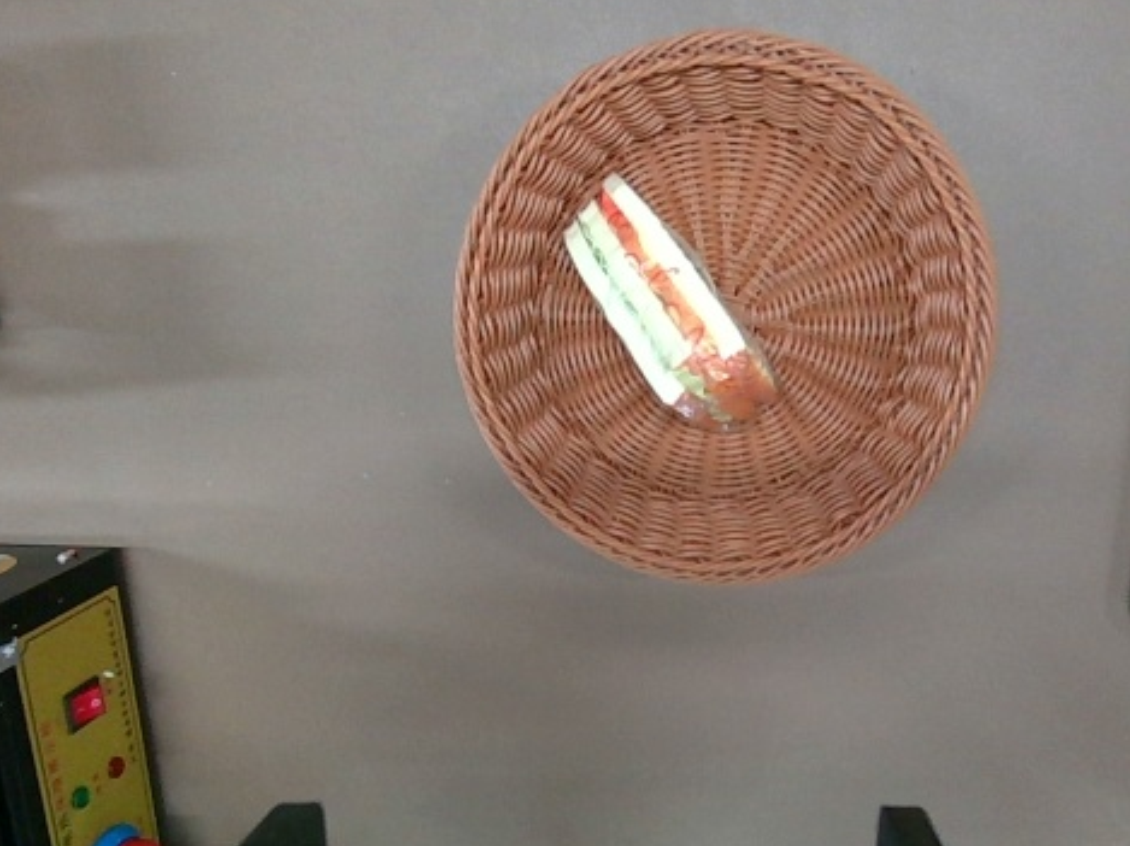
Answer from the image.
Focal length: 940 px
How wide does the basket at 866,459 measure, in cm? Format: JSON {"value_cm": 29.1}
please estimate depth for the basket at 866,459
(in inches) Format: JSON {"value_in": 21.8}
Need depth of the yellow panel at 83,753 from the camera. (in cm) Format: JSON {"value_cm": 58.3}
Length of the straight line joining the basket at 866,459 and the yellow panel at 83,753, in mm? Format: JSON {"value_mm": 519}
